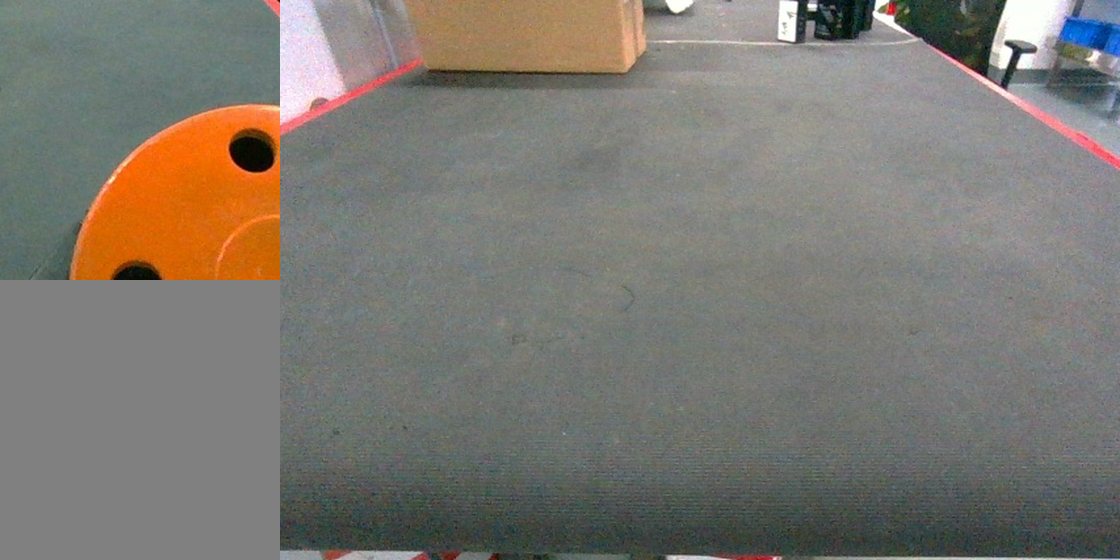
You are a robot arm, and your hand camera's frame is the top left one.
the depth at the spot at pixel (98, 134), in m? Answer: It's roughly 0.704 m from the lens.
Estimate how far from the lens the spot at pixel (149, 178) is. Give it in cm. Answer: The spot at pixel (149, 178) sits about 7.0 cm away.
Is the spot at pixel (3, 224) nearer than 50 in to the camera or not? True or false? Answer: true
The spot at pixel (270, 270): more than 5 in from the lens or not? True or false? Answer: false
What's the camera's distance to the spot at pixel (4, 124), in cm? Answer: Roughly 73.8 cm.
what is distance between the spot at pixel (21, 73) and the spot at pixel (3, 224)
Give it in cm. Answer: Approximately 37.6 cm.
